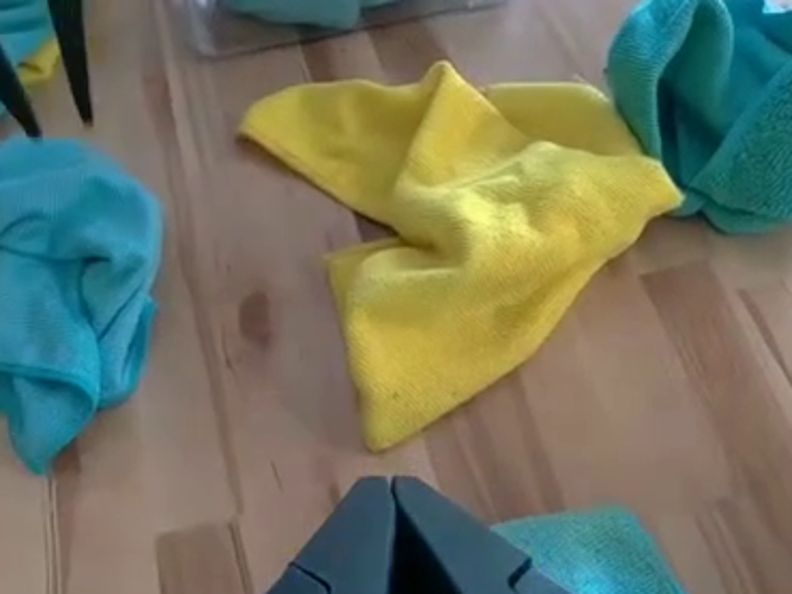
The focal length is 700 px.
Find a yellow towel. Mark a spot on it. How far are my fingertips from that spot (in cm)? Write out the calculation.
Where the fingertips would meet: pixel (397, 506), depth ≈ 10.9 cm
Yellow towel: pixel (511, 181), depth ≈ 33.6 cm
Forward = object depth − fingertip depth = 33.6 − 10.9 = 22.7 cm
Right of the fingertips ≈ 7.8 cm
Down from the fingertips ≈ -11.8 cm
Distance = √(forward² + right² + down²) = √(22.7² + 7.8² + (-11.8)²) = 26.7 cm
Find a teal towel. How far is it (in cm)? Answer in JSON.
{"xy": [1, 269], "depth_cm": 35.4}
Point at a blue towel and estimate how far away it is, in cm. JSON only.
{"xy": [591, 547], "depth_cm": 28.0}
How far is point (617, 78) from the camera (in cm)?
35.2
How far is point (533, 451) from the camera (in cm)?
32.7
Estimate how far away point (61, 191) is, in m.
0.35
